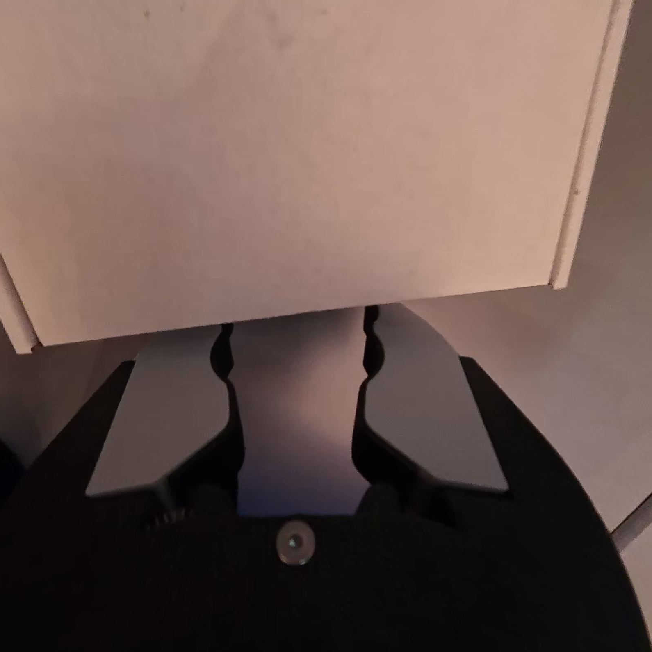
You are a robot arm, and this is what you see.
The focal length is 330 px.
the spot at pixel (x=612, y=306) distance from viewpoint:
18 centimeters
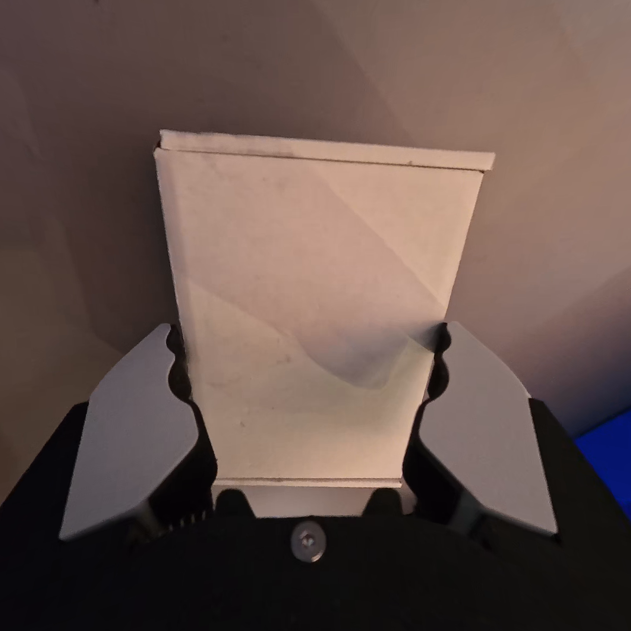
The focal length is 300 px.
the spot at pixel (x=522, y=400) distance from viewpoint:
8 centimeters
